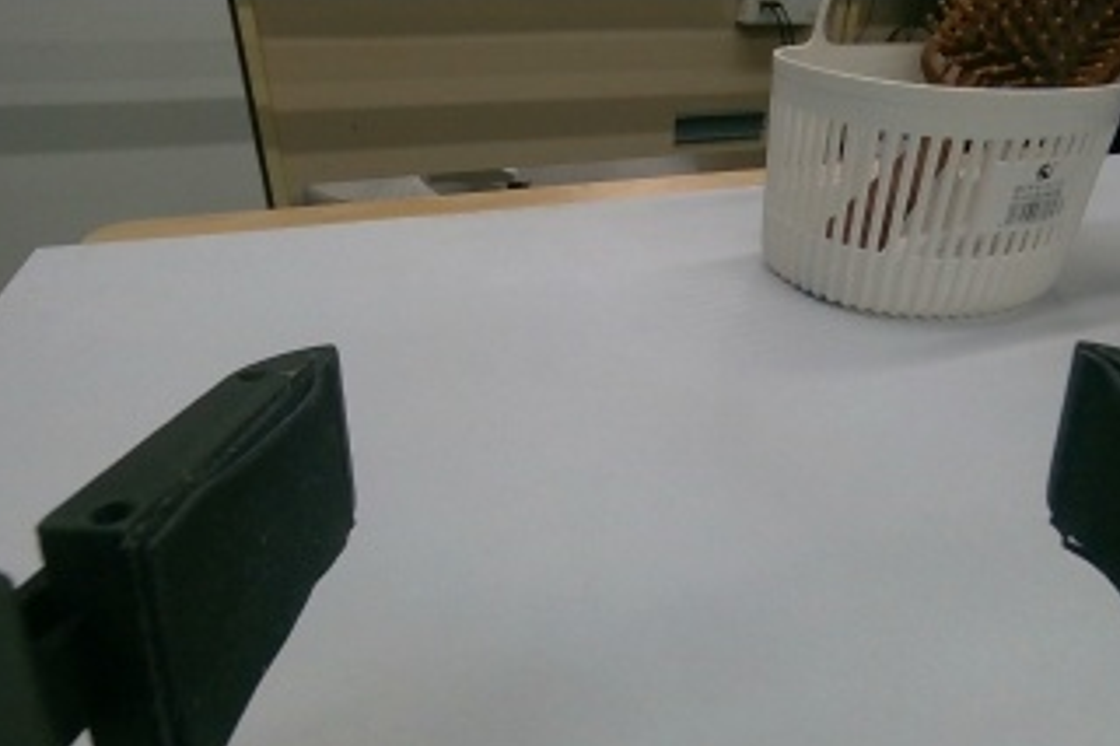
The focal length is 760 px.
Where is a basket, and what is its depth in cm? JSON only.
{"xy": [929, 180], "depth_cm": 30.3}
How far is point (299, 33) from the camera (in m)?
1.263
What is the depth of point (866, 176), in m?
0.315
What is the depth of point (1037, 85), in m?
0.340
